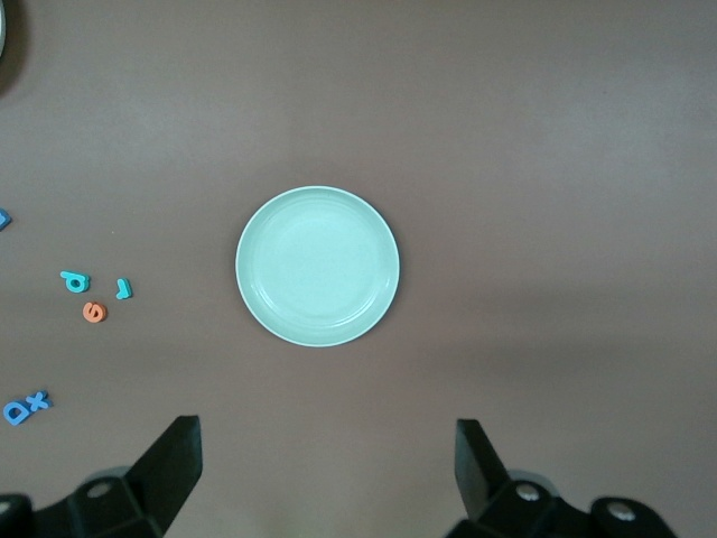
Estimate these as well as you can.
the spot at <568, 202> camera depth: 0.54 m
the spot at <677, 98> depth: 0.52 m
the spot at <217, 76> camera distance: 0.51 m
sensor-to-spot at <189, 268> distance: 0.55 m
